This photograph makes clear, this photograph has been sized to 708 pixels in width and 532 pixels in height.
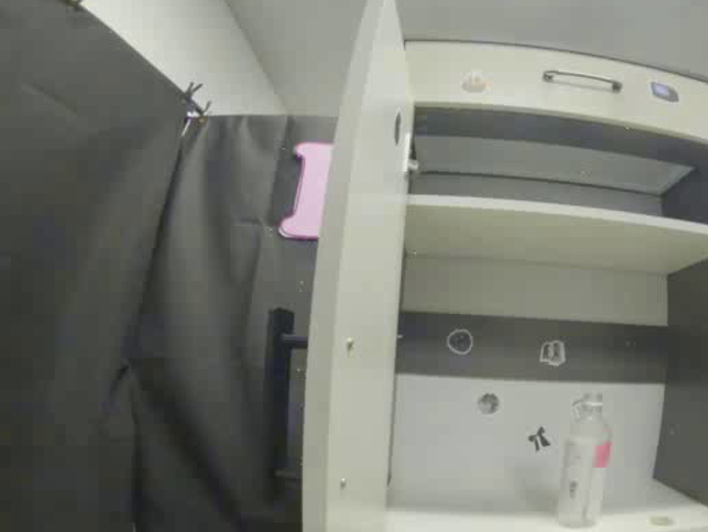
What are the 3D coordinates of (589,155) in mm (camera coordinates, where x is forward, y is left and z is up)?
(637, -381, 225)

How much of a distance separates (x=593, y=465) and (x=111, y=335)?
981 mm

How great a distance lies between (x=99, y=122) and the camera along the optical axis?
89.8 centimetres

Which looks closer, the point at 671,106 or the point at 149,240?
the point at 671,106

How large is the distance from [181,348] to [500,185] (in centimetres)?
79.5

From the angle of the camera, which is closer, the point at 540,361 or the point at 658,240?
the point at 658,240

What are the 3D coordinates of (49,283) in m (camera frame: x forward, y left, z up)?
(0.744, 0.627, -0.009)

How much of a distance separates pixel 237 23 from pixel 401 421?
2.424 meters

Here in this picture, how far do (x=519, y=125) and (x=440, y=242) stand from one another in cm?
25.1

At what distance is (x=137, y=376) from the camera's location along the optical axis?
90.7 centimetres

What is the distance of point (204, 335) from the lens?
0.967m

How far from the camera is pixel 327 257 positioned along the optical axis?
251 millimetres

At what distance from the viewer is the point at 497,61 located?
1.913 feet

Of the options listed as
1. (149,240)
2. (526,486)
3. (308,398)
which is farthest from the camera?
(149,240)

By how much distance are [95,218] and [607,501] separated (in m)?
1.191

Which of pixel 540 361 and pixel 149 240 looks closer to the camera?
pixel 540 361

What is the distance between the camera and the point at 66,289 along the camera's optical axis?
78.5cm

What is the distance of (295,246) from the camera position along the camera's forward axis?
3.557 feet

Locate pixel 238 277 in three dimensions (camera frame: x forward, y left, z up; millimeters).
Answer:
(1040, 280, -26)

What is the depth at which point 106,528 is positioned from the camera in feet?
2.247

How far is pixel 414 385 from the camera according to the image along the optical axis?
73.2 centimetres

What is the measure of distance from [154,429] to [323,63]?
2.360 metres

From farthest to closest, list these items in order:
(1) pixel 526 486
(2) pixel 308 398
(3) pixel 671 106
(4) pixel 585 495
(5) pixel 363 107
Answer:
(1) pixel 526 486 → (3) pixel 671 106 → (4) pixel 585 495 → (5) pixel 363 107 → (2) pixel 308 398
